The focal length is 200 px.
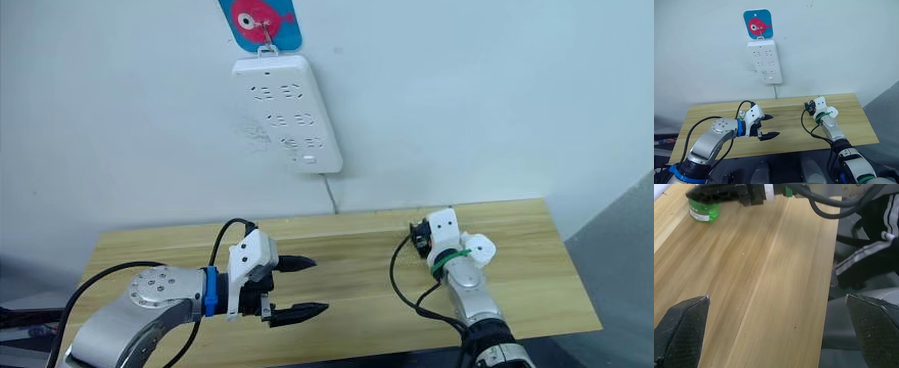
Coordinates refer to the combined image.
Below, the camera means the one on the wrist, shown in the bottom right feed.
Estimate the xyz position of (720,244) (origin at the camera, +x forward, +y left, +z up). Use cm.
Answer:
(28.7, 8.0, 4.5)

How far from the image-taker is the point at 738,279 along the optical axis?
0.268m

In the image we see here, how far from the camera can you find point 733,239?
0.298m

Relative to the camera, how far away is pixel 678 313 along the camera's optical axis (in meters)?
0.071

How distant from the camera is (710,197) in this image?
0.817 feet

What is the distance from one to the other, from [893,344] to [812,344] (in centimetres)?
19.4

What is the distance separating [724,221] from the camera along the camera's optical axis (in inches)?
12.20

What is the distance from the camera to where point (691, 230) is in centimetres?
28.5

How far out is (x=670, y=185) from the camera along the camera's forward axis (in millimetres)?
325

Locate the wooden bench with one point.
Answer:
(752, 290)

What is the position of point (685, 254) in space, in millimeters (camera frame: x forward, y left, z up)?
(262, 122, 29)

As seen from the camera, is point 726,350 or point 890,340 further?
point 726,350

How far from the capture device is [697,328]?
81 millimetres

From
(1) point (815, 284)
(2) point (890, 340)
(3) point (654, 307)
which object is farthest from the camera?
(1) point (815, 284)

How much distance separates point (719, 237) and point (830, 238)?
0.186m

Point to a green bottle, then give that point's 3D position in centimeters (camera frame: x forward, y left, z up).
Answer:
(703, 210), at (26.9, 9.9, 8.9)

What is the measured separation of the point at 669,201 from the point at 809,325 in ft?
0.906

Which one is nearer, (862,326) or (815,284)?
(862,326)

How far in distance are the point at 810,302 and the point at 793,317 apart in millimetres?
35
